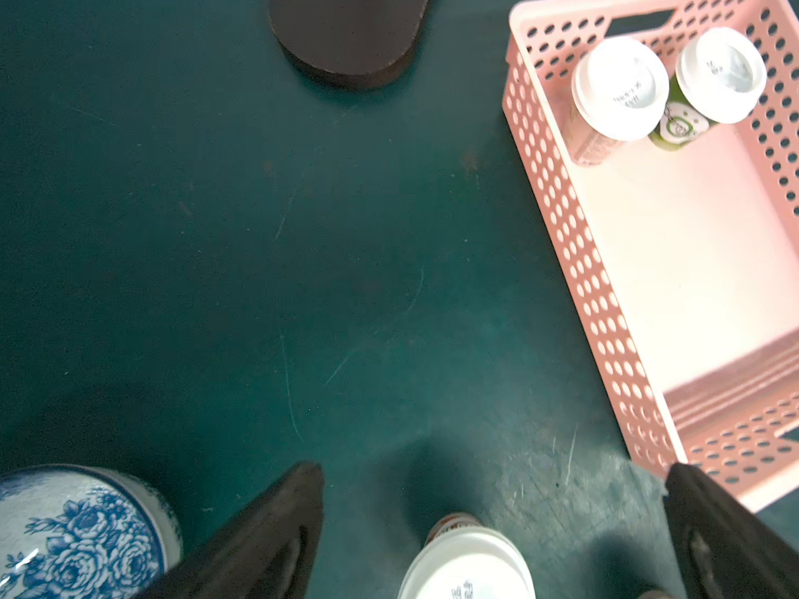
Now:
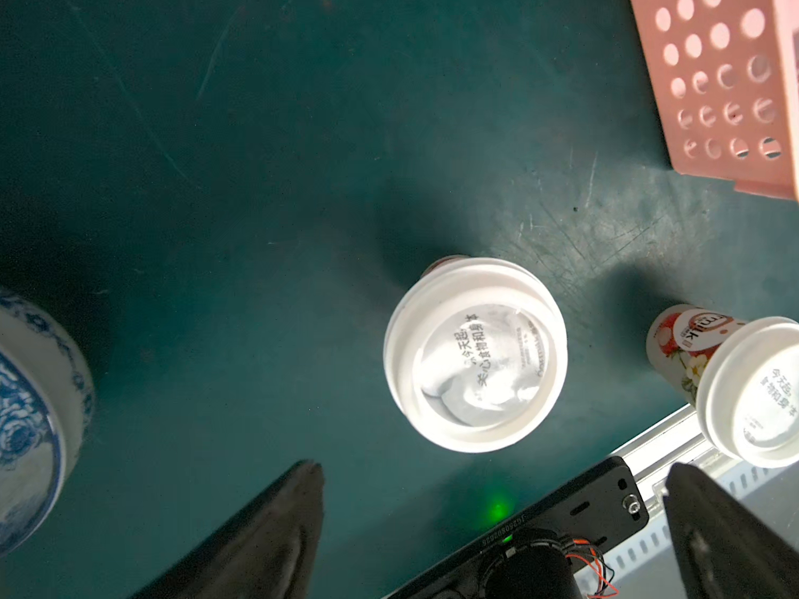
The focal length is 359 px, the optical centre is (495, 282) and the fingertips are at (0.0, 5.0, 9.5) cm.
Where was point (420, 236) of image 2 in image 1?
[437, 493]
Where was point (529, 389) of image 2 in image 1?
out of view
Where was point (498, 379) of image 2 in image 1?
out of view
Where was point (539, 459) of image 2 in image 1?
out of view
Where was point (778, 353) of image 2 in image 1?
out of view
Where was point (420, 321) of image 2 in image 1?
[429, 576]
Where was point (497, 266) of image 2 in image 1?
[488, 538]
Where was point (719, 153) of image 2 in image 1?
[654, 460]
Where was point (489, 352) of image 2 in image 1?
out of view
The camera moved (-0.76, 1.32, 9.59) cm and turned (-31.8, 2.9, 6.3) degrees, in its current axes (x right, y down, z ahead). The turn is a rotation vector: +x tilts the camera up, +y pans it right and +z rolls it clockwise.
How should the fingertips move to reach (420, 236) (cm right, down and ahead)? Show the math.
Same point in image 1: (437, 493)
Lens distortion: small, but non-square pixels can throw off triangulation
Estimated depth ≈ 18.7 cm
Right of the camera ≈ -3.9 cm
Down from the camera ≈ -2.2 cm
Offset = (right, down, depth) − fingertips = (-3.9, -2.2, 18.7) − (0.0, 5.0, 9.5) = (-3.9, -7.2, 9.2) cm
Is that point where the fingertips would close? no
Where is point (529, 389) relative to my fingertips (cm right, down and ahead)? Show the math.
Same point in image 1: out of view, so can't triangulate
Estimated depth ≈ 13.8 cm
Right of the camera ≈ 1.3 cm
Down from the camera ≈ 3.9 cm
Offset = (right, down, depth) − fingertips = (1.3, 3.9, 13.8) − (0.0, 5.0, 9.5) = (1.3, -1.1, 4.3) cm
Is that point where the fingertips would close? no
